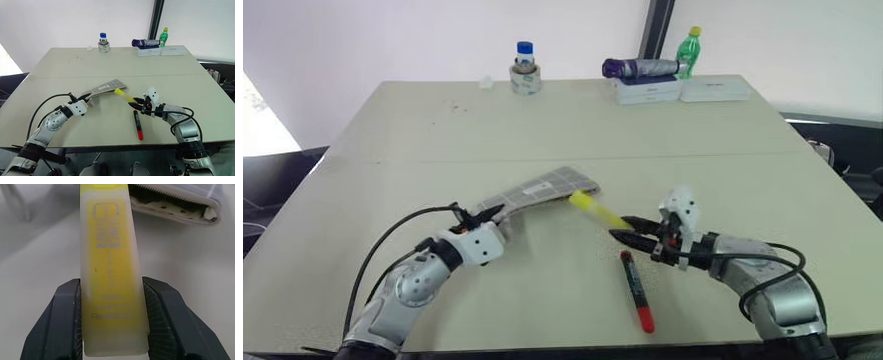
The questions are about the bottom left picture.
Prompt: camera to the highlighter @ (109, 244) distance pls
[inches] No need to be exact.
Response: Looks like 4 inches.

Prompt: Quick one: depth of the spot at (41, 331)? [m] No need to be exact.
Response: Maybe 0.06 meters.

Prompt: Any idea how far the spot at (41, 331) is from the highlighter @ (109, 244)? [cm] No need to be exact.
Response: 5 centimeters or so.

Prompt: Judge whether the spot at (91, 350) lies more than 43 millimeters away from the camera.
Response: yep

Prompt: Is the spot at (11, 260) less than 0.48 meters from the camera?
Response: yep

